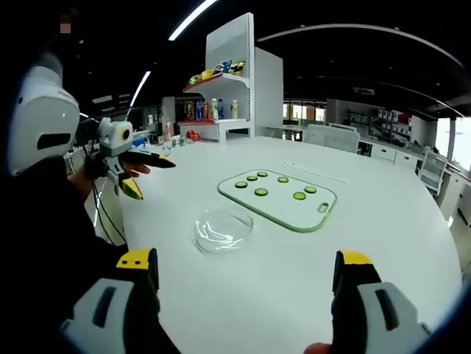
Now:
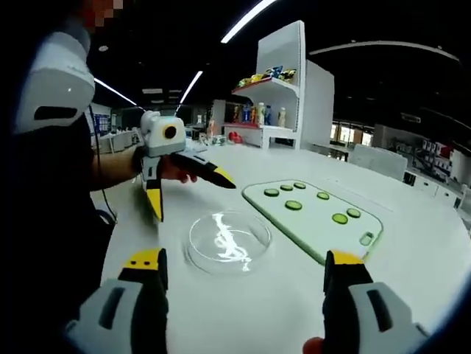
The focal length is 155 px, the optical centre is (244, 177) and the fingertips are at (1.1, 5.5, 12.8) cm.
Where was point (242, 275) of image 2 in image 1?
[237, 251]
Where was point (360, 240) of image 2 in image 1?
[318, 209]
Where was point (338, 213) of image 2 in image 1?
[297, 192]
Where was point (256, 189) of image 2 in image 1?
[228, 184]
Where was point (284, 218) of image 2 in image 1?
[256, 203]
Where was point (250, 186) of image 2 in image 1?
[223, 182]
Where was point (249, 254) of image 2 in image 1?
[238, 236]
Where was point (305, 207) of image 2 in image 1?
[270, 192]
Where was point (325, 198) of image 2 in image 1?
[285, 181]
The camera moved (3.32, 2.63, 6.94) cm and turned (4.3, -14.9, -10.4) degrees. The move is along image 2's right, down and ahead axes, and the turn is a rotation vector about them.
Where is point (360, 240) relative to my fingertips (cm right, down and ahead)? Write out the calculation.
Match in image 1: (318, 209)
Lens distortion: too large to triangulate
Depth by eye: about 18.1 cm
Right of the camera: about 18.7 cm
Down from the camera: about 10.1 cm
Offset = (right, down, depth) - fingertips = (18.7, 10.1, 18.1) - (1.1, 5.5, 12.8) = (17.6, 4.6, 5.3) cm
Is that point where the fingertips would close? no
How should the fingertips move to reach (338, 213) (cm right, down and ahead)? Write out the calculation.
Match in image 1: (297, 192)
Lens distortion: too large to triangulate
Depth by eye: about 26.2 cm
Right of the camera: about 18.7 cm
Down from the camera: about 7.1 cm
Offset = (right, down, depth) - fingertips = (18.7, 7.1, 26.2) - (1.1, 5.5, 12.8) = (17.6, 1.6, 13.4) cm
Is that point where the fingertips would close? no
